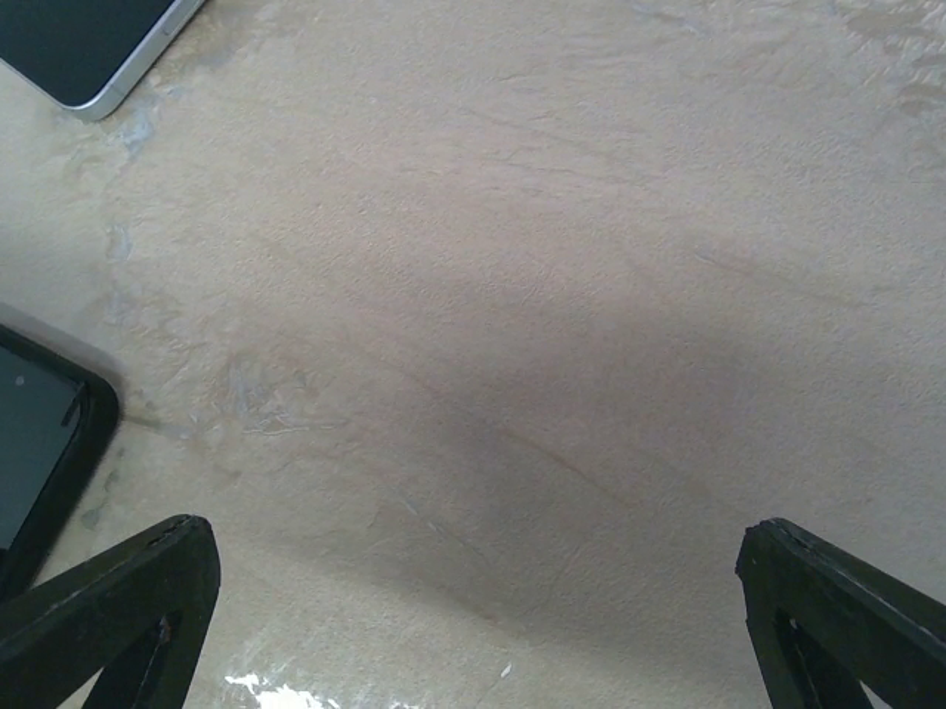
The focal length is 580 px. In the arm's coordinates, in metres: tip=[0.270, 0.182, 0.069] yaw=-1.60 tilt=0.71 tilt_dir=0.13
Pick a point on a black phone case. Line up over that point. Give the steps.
Black phone case: pixel (96, 399)
Where the gripper would land: (508, 532)
Gap right in the image ≈ -0.119 m
Gap up in the image ≈ 0.036 m
Image right, in the arm's axes = (cos(yaw), sin(yaw)) = (cos(-1.60), sin(-1.60)) = (-0.029, -1.000)
Image up, in the arm's axes = (-sin(yaw), cos(yaw)) = (1.000, -0.029)
Move = gap right · image right + gap up · image up = -0.119 · (-0.029, -1.000) + 0.036 · (1.000, -0.029) = (0.039, 0.118) m
New position = tip + move = (0.270, 0.182) + (0.039, 0.118) = (0.309, 0.300) m
Length of the move = √(0.039² + 0.118²) = 0.124 m
Lined up already (within 0.02 m)? 0.124 ≥ 0.02, so no
